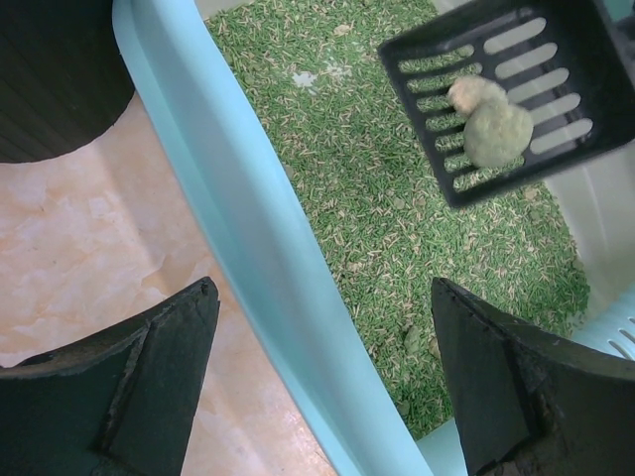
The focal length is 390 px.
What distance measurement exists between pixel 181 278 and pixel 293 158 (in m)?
0.14

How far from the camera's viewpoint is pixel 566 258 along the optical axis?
0.37 meters

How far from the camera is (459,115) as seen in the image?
0.19 m

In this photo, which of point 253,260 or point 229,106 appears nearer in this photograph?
point 229,106

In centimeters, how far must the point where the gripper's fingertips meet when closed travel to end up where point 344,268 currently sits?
16.2

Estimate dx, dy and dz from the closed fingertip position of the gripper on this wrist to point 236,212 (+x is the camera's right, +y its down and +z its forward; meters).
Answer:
(-0.046, -0.033, 0.054)

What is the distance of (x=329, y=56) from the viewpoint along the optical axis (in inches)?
14.27

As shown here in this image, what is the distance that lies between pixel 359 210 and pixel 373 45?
0.573 feet

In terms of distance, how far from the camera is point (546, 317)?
35.5 cm

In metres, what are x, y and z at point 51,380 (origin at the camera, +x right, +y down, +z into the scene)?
(-0.042, 0.022, 0.060)

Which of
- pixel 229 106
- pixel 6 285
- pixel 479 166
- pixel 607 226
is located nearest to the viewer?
pixel 229 106

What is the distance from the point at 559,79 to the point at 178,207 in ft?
0.92

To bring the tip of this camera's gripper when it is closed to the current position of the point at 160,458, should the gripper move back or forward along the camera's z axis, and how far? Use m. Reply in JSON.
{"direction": "back", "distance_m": 0.051}

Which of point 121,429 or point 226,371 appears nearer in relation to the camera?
point 121,429

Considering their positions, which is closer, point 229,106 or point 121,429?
point 121,429

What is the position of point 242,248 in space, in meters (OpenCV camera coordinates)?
(-0.045, 0.006, 0.220)

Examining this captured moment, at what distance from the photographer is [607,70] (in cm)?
18.6

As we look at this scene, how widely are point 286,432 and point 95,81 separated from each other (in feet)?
0.98

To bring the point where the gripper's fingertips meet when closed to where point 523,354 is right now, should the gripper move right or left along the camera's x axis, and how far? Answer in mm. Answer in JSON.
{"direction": "right", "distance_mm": 41}

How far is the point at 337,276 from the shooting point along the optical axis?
309 mm

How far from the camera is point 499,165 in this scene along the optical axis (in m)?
0.19

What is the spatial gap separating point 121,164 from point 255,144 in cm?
20.8

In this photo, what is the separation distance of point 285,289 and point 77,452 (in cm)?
12.5

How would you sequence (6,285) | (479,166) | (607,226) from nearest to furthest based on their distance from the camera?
(479,166) → (6,285) → (607,226)

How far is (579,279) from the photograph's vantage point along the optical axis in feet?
1.21

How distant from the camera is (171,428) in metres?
0.10

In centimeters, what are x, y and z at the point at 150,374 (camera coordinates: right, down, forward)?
(-4.2, 3.3, 9.3)
